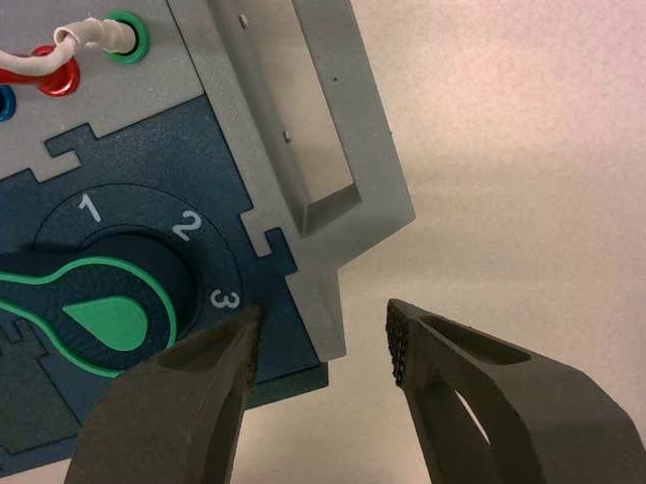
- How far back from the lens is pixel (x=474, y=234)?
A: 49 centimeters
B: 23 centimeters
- B: 23 centimeters
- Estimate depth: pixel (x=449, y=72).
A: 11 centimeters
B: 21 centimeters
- B: 21 centimeters
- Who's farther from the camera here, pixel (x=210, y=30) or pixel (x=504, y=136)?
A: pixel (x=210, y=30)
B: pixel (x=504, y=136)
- B: pixel (x=504, y=136)
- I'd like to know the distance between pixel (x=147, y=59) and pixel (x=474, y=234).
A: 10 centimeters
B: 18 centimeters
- B: 18 centimeters
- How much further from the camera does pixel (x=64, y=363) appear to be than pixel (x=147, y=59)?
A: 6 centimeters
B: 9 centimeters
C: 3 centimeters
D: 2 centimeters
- C: 3 centimeters
